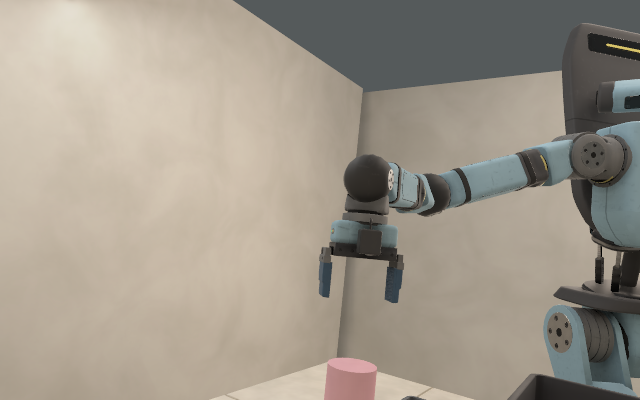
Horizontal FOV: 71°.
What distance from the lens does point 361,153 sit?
3.326 meters

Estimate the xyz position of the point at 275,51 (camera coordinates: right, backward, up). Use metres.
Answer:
(-0.248, -2.479, 0.826)

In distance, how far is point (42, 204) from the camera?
152.6cm

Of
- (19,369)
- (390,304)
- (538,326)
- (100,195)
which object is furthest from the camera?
(390,304)

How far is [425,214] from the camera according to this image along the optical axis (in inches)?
40.59

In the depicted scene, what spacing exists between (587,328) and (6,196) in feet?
5.801

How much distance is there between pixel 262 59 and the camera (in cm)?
239.5

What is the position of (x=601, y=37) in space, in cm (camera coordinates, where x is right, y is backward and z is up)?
(84.0, -133.0, 48.5)

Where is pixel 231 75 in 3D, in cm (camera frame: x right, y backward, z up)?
(-44.0, -221.6, 61.9)

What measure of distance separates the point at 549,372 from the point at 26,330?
2.513 metres

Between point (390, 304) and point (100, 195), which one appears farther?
point (390, 304)

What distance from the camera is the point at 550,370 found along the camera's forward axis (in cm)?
246.8

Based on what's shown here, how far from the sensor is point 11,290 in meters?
1.460

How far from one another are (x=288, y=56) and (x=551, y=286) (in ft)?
6.525

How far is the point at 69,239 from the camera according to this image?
63.18 inches

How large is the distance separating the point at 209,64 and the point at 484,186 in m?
1.520

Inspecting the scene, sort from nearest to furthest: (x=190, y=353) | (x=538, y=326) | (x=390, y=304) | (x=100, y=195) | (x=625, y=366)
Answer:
(x=625, y=366) → (x=100, y=195) → (x=190, y=353) → (x=538, y=326) → (x=390, y=304)

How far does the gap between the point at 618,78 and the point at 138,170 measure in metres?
1.715

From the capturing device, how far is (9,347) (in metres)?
1.462

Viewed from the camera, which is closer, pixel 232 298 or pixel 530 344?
pixel 232 298

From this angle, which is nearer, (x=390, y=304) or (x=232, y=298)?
(x=232, y=298)

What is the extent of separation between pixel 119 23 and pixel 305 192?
1396 mm

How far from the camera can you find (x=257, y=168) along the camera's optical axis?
2398mm
